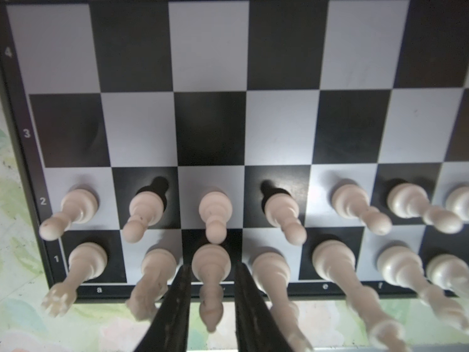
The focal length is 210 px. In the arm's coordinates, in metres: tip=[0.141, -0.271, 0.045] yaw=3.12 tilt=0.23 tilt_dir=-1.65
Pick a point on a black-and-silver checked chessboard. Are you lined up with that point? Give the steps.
Black-and-silver checked chessboard: at (187, 87)
Where the gripper would land: (212, 279)
Gap right in the picture ≈ -0.011 m
Gap up in the picture ≈ 0.078 m
Picture right, in the arm's axes = (cos(yaw), sin(yaw)) = (cos(3.12), sin(3.12)) = (-1.000, 0.022)
Picture up, in the arm's axes = (-sin(yaw), cos(yaw)) = (-0.022, -1.000)
Move = gap right · picture right + gap up · picture up = -0.011 · (-1.000, 0.022) + 0.078 · (-0.022, -1.000) = (0.009, -0.078) m
Goal = tip + move = (0.141, -0.271) + (0.009, -0.078) = (0.150, -0.349) m
Length of the move = √(0.009² + (-0.078)²) = 0.079 m
Lined up (within 0.02 m)? 0.079 ≥ 0.02, so no
